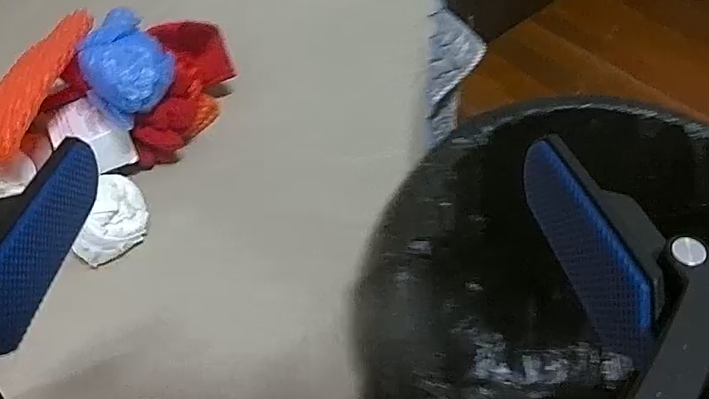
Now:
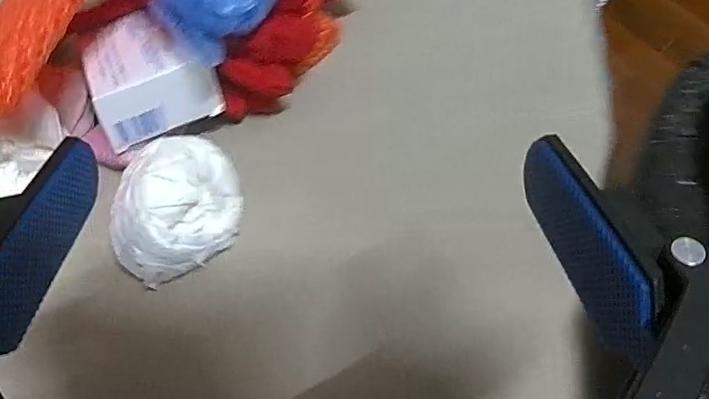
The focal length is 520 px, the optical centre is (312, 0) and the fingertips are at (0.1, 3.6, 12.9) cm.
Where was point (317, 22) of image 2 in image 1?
[200, 102]
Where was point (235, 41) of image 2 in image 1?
[140, 115]
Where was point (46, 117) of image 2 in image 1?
[26, 165]
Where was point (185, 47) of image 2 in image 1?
[110, 120]
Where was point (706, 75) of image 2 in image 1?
[486, 126]
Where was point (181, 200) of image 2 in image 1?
[108, 209]
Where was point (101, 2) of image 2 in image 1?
[59, 90]
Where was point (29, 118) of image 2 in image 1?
[15, 166]
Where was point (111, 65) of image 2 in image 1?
[66, 132]
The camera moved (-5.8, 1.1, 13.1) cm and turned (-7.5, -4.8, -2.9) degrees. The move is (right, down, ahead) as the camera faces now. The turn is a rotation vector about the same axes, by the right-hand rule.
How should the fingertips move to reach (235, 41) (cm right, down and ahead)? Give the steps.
Match in image 1: (140, 115)
Lens distortion: too large to triangulate
Depth ≈ 22.5 cm
Right of the camera = (x - centre x) * depth / focal length = (235 - 312) * 22.5 / 520 = -3.3 cm
Down from the camera = (y - centre y) * depth / focal length = (41 - 0) * 22.5 / 520 = 1.8 cm
From the fingertips = (right, down, depth) - fingertips = (-3.3, 1.8, 22.5) - (0.1, 3.6, 12.9) = (-3.4, -1.8, 9.6) cm
Would closing now pinch that exact spot? no
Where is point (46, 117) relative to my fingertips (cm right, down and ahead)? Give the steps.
Match in image 1: (26, 165)
Lens distortion: too large to triangulate
Depth ≈ 20.1 cm
Right of the camera ≈ -11.6 cm
Down from the camera ≈ 5.1 cm
From the fingertips = (right, down, depth) - fingertips = (-11.6, 5.1, 20.1) - (0.1, 3.6, 12.9) = (-11.7, 1.5, 7.2) cm
Would closing now pinch that exact spot? no
